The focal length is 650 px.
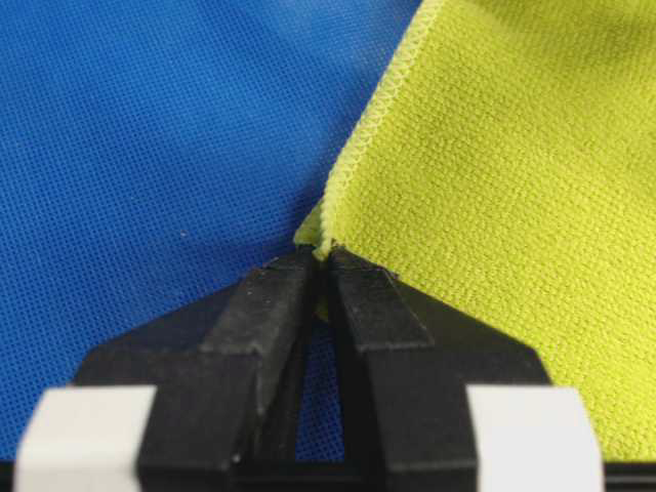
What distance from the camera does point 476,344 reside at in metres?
0.093

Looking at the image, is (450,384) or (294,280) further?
(294,280)

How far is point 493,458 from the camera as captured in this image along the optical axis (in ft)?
0.234

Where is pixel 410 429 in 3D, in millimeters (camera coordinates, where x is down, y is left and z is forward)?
(21, -11, 74)

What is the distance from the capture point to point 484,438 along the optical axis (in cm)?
7.3

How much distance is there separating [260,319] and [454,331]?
0.096 feet

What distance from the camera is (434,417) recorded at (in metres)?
0.075

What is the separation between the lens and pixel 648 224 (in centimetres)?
17.3

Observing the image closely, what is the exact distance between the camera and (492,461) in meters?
0.071

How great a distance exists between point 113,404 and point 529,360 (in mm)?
54

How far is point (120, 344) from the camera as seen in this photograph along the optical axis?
0.091m

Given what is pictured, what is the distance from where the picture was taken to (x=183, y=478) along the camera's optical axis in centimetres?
7.0

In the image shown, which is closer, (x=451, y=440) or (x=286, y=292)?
(x=451, y=440)

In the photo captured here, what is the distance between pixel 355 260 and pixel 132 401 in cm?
6.5

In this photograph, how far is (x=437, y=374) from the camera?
0.278 feet

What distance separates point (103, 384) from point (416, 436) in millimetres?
38

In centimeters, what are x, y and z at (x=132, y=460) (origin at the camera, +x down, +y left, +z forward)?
(2.3, 2.0, 7.0)

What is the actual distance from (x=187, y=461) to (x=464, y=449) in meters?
0.030

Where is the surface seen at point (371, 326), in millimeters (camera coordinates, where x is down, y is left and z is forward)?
(13, -8, 99)
